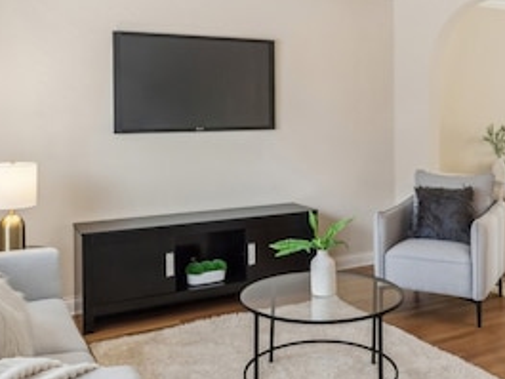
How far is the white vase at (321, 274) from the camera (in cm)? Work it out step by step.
Opposite edges: (322, 249), (323, 298)
Physical size ≈ 23.3 cm
Size in pixels = √((323 − 322)² + (298 − 249)²) = 49 px
Focal length ≈ 580 px
Distance from the camera = focal length × physical size / size in pixels = 580 × 23.3 / 49 = 275.8 cm
